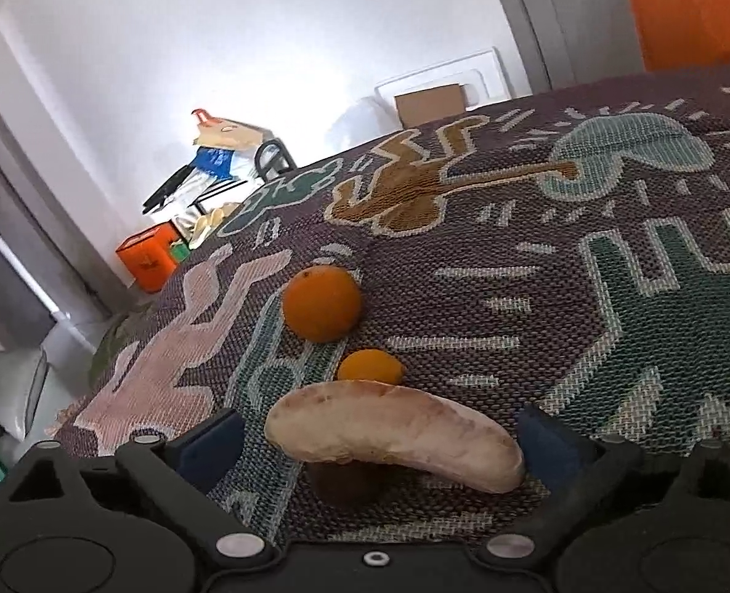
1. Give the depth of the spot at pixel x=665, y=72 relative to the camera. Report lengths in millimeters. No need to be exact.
about 305 mm
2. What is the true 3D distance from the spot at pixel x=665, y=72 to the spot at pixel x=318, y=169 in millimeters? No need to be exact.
about 351 mm
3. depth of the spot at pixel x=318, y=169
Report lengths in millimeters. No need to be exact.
about 457 mm
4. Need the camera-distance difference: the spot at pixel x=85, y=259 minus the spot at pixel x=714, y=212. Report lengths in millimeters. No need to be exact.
about 2212 mm
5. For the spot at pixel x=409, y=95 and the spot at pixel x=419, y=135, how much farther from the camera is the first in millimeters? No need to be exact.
about 1113 mm
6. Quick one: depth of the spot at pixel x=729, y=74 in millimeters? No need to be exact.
about 259 mm
